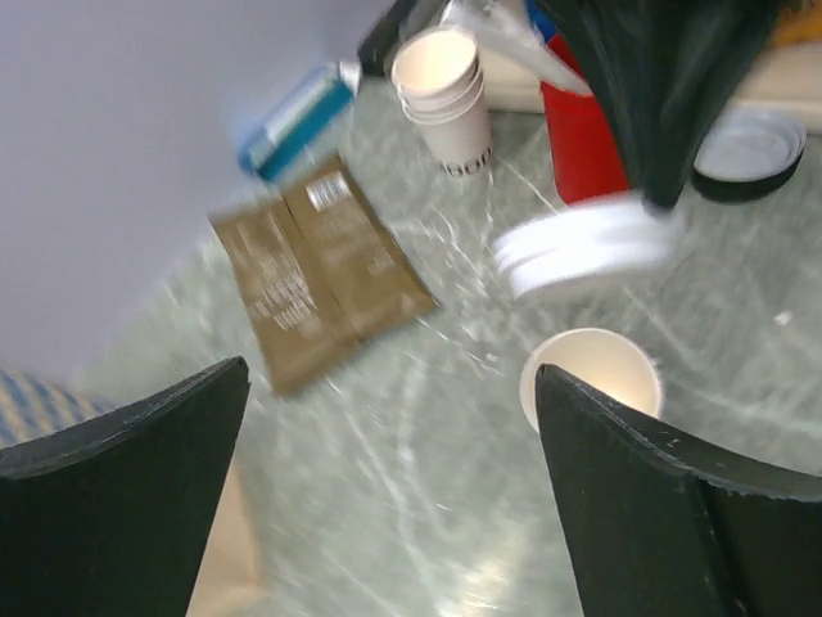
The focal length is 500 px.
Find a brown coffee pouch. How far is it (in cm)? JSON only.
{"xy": [380, 295], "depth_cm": 53.1}
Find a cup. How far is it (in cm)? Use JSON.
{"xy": [588, 170], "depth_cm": 46.2}
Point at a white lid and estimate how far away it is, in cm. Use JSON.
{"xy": [752, 144], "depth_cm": 44.3}
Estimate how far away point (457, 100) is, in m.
0.482
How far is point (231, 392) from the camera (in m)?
0.137
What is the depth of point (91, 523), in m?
0.077
